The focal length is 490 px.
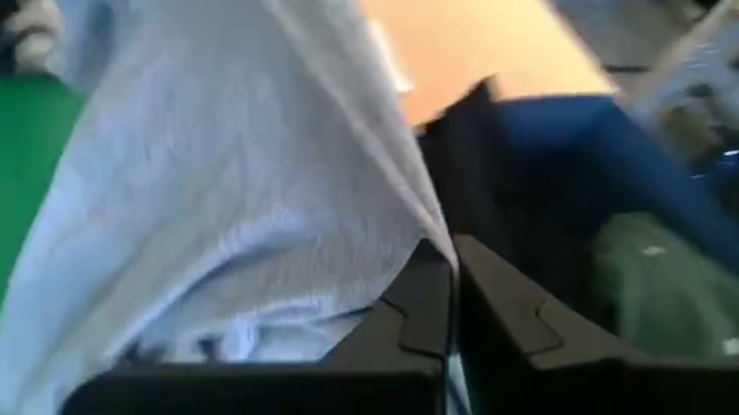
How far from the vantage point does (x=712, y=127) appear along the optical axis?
71.32 inches

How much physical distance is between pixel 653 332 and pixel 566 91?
772mm

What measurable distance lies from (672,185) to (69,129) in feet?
2.28

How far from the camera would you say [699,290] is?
41.4 cm

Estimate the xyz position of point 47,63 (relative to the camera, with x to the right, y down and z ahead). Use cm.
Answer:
(-40.2, -18.1, 61.0)

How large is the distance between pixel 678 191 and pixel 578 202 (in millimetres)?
103

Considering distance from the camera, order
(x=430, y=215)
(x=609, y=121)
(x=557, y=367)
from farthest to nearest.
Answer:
(x=609, y=121) → (x=430, y=215) → (x=557, y=367)

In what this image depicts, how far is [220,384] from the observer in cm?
3.5

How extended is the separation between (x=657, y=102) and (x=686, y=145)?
0.827 ft

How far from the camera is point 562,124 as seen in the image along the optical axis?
50.1 centimetres

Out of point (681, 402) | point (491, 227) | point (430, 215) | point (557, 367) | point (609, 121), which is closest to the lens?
point (681, 402)

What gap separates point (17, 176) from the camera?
535 mm

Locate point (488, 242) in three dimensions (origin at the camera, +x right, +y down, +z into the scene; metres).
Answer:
(0.089, 0.026, 0.355)

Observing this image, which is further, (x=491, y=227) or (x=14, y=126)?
(x=14, y=126)

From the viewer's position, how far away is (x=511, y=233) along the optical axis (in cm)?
40.5

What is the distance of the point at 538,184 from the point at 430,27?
21.47 inches

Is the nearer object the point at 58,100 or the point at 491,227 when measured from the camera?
the point at 491,227

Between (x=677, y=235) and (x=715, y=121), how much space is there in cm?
176.0

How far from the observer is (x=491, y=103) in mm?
444

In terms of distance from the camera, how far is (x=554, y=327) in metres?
0.06

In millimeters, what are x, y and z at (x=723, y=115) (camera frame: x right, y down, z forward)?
(1413, -366, 1818)

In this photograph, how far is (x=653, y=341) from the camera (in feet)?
1.23
